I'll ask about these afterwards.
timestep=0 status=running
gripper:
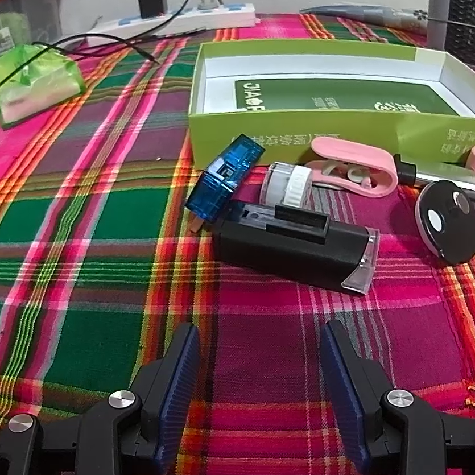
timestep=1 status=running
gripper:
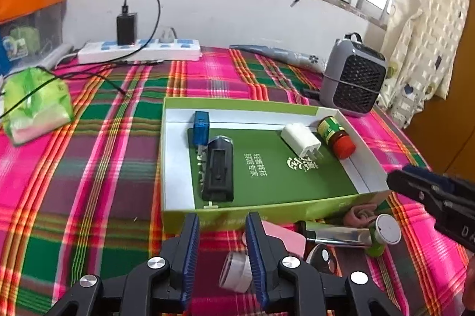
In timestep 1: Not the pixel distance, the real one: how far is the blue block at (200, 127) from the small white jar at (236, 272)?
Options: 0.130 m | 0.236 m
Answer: 0.130 m
